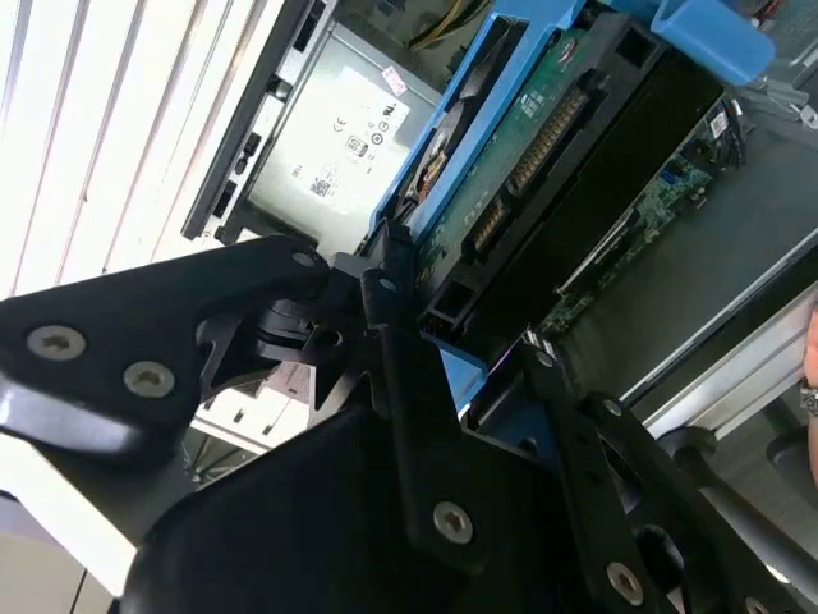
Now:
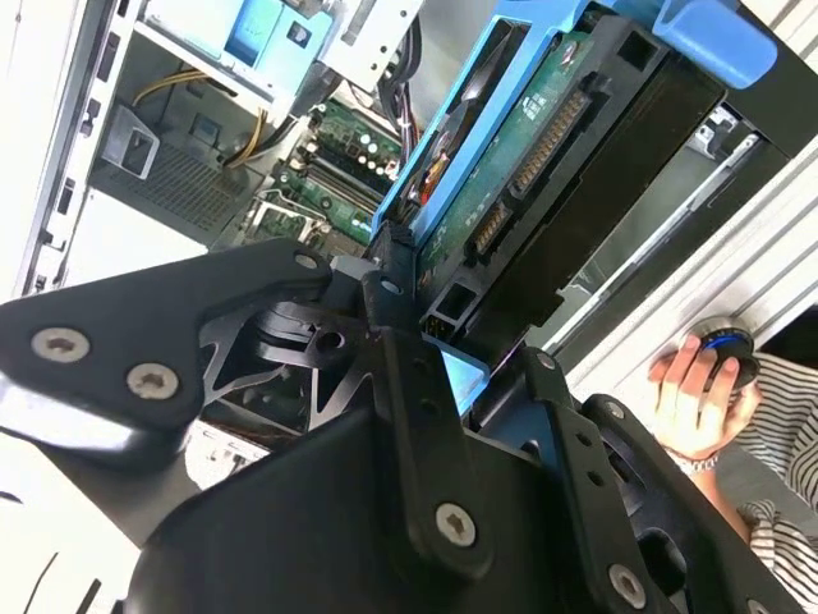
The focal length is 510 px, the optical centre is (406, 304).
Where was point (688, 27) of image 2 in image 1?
moved
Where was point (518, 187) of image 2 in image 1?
moved
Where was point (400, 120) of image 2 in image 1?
out of view
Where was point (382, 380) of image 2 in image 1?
on the gripper
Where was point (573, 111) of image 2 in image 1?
moved
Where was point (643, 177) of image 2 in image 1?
on the gripper
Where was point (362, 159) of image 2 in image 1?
hidden
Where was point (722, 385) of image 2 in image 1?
out of view
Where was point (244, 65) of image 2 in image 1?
out of view
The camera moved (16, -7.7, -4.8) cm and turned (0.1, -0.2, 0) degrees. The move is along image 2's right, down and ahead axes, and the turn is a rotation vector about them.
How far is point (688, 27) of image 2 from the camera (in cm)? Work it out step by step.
Match in image 1: it moved, so can't triangulate
Depth ~ 8.8 cm
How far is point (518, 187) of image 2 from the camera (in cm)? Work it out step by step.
Match in image 1: it moved, so can't triangulate
Depth ~ 11.2 cm
